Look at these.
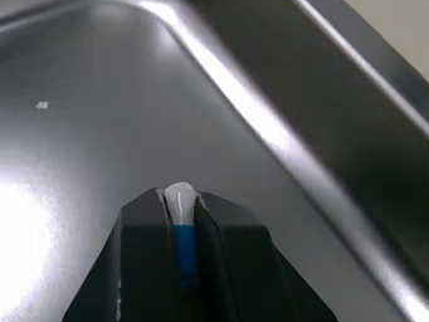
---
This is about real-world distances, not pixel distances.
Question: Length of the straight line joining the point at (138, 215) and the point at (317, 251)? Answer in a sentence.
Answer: The direct distance between the point at (138, 215) and the point at (317, 251) works out to 0.053 m.

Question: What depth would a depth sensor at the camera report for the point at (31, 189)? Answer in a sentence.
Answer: The image puts the point at (31, 189) at a depth of 0.104 m.

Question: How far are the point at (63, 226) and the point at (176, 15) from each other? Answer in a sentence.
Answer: The distance from the point at (63, 226) to the point at (176, 15) is 0.068 m.

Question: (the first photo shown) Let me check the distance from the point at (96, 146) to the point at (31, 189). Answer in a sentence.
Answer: The segment joining the point at (96, 146) and the point at (31, 189) has a length of 0.019 m.

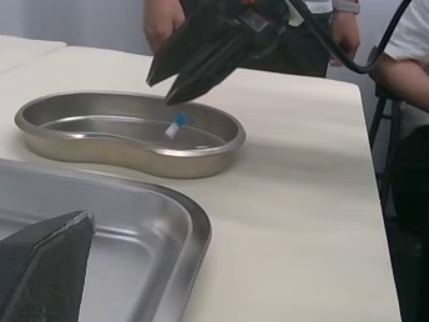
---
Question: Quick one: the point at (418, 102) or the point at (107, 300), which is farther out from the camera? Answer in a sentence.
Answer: From the camera's viewpoint, the farther of the point at (107, 300) and the point at (418, 102) is the point at (418, 102).

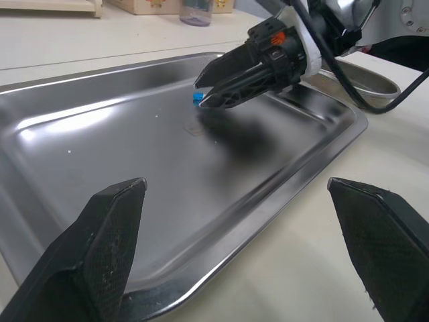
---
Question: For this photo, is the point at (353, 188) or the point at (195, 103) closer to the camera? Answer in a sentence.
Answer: The point at (353, 188) and the point at (195, 103) differ in depth, and the closer of them is the point at (353, 188).

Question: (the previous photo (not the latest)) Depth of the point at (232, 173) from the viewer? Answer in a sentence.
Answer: The point at (232, 173) is at a depth of 0.357 m.

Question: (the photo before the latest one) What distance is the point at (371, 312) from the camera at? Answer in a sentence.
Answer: The estimated depth of the point at (371, 312) from the camera is 0.235 m.

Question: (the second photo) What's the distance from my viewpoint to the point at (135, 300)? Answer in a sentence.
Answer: The point at (135, 300) sits 0.224 m from the camera.

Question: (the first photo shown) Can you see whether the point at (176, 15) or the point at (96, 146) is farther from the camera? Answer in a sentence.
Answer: Between the point at (176, 15) and the point at (96, 146), the more distant from the lens is the point at (176, 15).

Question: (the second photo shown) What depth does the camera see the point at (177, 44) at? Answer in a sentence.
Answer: The point at (177, 44) sits 0.342 m from the camera.

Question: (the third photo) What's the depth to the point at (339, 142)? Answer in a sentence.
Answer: The z-distance from the camera to the point at (339, 142) is 0.213 m.

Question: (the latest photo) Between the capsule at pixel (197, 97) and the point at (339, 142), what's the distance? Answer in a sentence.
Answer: A straight line from the capsule at pixel (197, 97) to the point at (339, 142) would be 0.143 m long.

